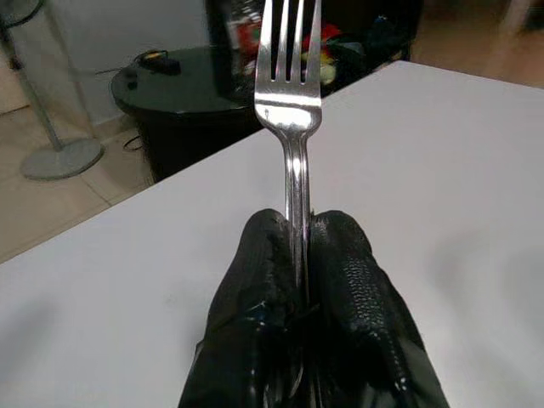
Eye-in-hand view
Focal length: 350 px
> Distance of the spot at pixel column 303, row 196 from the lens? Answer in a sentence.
The spot at pixel column 303, row 196 sits 10.0 centimeters from the camera.
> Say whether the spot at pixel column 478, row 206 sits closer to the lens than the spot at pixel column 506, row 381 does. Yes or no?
No.
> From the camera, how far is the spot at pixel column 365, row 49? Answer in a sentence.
Judging by eye, the spot at pixel column 365, row 49 is 108.3 centimeters from the camera.
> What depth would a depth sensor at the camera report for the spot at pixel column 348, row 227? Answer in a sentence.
The range from the camera to the spot at pixel column 348, row 227 is 8.2 centimeters.
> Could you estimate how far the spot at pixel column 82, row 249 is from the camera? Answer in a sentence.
From the lens, the spot at pixel column 82, row 249 is about 23.7 centimeters away.
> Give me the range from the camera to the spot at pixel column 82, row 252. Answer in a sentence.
The estimated depth of the spot at pixel column 82, row 252 from the camera is 23.5 centimeters.
